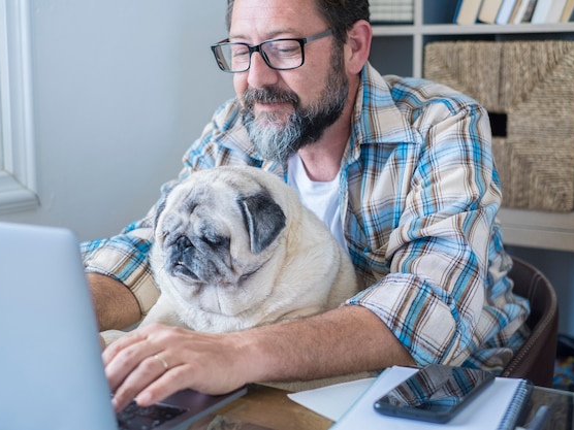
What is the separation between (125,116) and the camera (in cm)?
212

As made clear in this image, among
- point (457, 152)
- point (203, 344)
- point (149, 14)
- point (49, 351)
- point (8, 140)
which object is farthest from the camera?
point (149, 14)

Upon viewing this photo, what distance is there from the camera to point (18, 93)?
5.90 feet

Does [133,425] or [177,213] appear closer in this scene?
[133,425]

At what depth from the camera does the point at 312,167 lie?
1.62 meters

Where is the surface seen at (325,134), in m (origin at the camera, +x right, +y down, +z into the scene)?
(0.08, -0.16, 1.58)

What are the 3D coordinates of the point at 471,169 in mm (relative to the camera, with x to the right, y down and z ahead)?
(315, -78, 1387)

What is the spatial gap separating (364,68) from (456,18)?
0.87 m

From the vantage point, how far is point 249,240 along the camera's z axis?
1.17 m

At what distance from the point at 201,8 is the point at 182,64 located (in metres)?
0.19

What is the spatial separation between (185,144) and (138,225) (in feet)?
2.44

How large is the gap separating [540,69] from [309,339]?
1386 millimetres

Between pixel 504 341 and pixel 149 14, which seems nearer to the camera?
pixel 504 341

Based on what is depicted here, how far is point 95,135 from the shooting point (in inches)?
79.6

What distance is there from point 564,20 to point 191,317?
4.78ft

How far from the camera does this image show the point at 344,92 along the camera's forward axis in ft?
5.10

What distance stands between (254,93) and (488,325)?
61 cm

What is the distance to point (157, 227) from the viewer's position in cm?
123

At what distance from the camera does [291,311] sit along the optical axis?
1223mm

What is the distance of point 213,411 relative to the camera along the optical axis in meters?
0.88

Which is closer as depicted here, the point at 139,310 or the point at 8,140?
the point at 139,310

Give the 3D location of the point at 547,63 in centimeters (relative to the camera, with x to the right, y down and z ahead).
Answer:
(69, -40, 216)

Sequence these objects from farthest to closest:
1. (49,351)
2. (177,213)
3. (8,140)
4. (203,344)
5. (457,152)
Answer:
(8,140) > (457,152) > (177,213) > (203,344) > (49,351)
